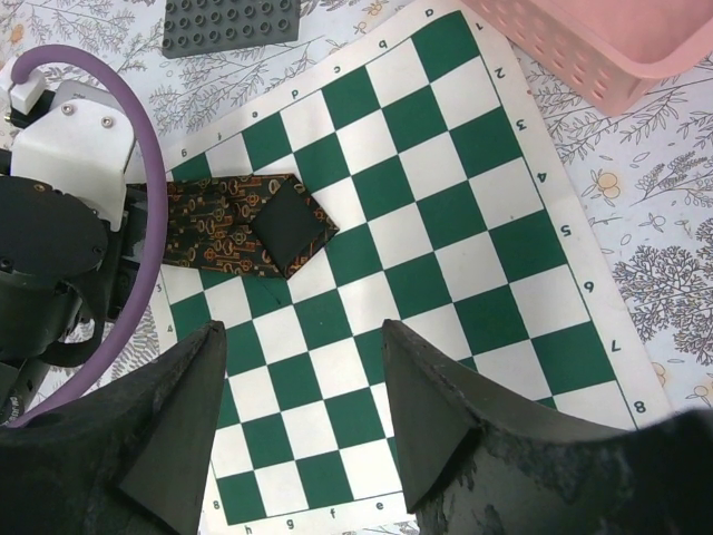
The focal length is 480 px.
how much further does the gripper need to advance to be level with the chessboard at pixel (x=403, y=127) 21.6 centimeters.
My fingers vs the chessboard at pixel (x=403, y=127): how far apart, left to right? Right 7.0 centimeters.
